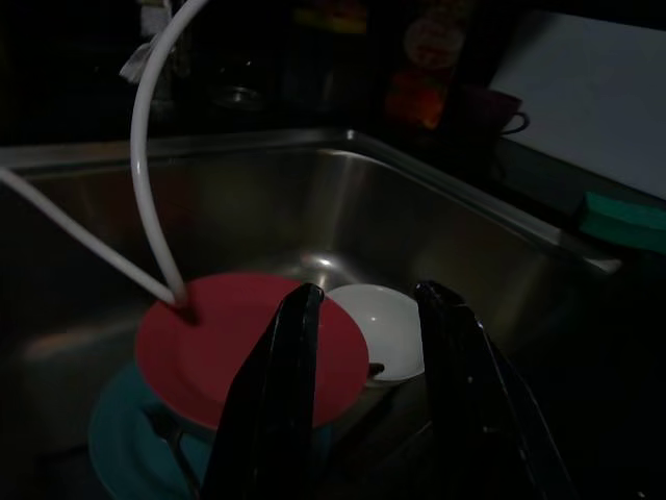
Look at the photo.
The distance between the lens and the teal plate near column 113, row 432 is 0.339m.
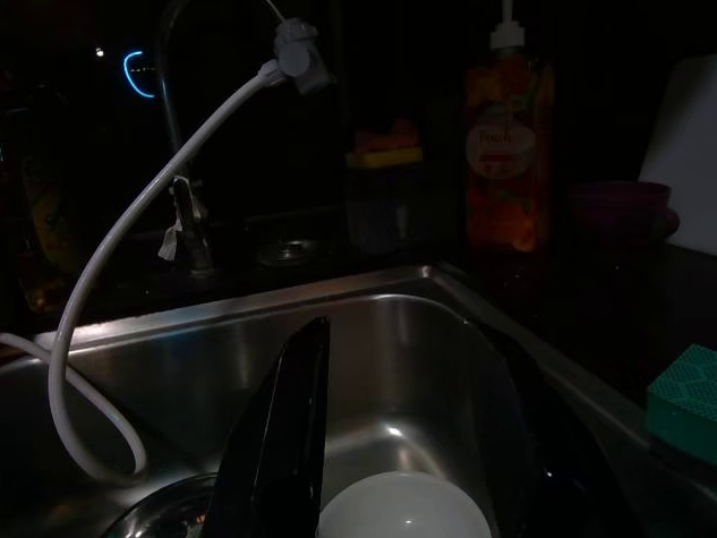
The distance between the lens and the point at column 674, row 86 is 0.470m.
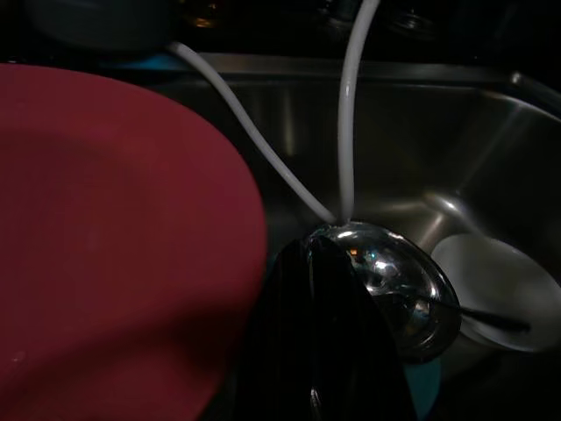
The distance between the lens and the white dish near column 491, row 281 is 0.410m.
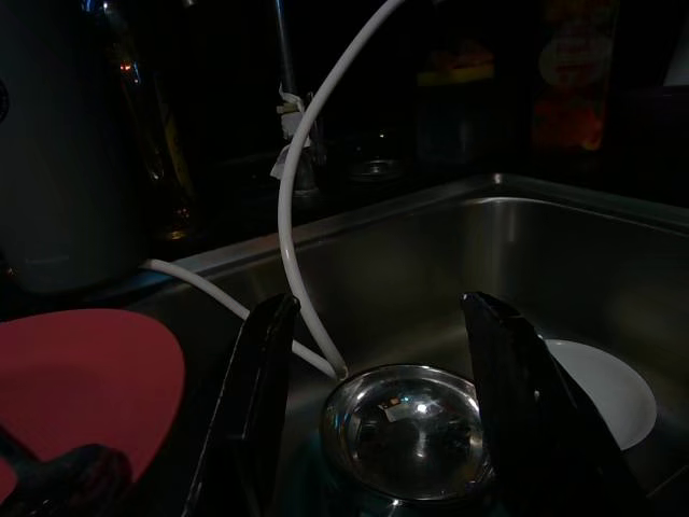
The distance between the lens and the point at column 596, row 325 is 0.467m.
